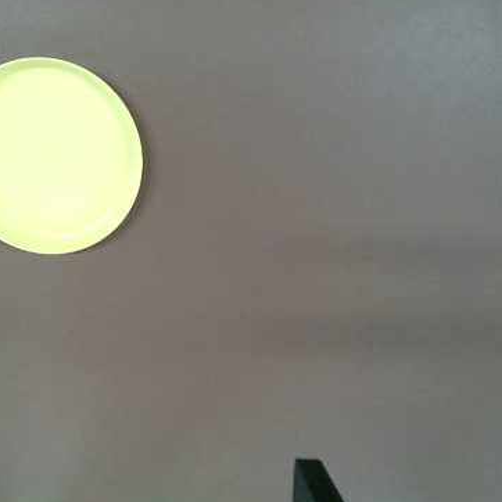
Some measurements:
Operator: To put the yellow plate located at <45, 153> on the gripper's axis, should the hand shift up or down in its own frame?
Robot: up
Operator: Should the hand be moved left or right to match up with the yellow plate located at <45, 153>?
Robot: left
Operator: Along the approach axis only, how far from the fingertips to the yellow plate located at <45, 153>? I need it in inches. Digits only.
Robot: 15
